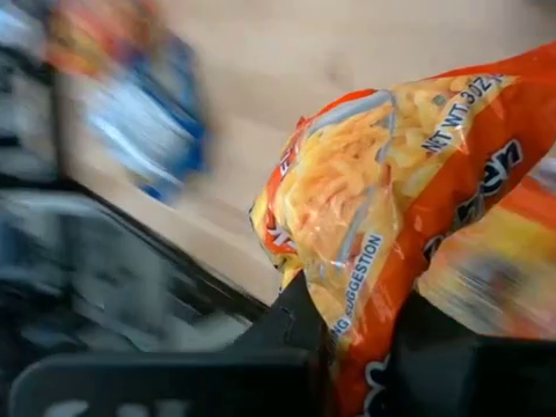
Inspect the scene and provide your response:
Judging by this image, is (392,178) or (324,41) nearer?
(392,178)

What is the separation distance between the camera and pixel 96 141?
2.020 ft

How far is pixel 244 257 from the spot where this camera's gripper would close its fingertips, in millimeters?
326

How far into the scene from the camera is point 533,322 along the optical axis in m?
0.23

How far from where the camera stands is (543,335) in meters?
0.23

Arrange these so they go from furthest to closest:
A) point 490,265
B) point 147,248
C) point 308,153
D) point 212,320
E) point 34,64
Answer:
point 34,64 → point 147,248 → point 212,320 → point 490,265 → point 308,153

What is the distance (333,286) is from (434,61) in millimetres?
228

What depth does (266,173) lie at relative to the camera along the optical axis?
37.4cm

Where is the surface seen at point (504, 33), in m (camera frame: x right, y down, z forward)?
(0.135, -0.105, 0.215)

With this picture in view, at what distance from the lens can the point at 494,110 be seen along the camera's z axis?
0.07 meters

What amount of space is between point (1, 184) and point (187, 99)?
455 millimetres

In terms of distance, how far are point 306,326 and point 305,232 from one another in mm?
22

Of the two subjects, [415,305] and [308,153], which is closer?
[415,305]

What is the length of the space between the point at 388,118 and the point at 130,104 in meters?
0.38

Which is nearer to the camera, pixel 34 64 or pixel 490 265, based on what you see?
pixel 490 265

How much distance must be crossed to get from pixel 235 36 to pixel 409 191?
0.34 metres

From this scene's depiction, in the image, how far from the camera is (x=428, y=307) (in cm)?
6.9

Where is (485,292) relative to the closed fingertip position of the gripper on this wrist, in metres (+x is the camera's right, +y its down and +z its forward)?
(0.128, 0.039, 0.143)

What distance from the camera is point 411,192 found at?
0.231ft

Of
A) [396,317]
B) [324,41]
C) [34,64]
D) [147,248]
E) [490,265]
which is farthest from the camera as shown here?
[34,64]

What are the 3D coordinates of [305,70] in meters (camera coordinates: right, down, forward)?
(0.024, -0.117, 0.318)

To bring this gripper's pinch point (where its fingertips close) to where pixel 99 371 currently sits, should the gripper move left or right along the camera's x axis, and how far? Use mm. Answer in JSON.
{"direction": "left", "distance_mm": 33}

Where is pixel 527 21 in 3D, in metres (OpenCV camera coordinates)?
(0.144, -0.108, 0.207)

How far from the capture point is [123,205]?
602mm

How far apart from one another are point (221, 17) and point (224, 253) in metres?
0.25

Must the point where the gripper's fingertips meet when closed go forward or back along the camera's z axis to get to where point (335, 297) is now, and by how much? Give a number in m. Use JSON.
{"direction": "back", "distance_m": 0.037}

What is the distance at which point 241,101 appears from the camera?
0.38m
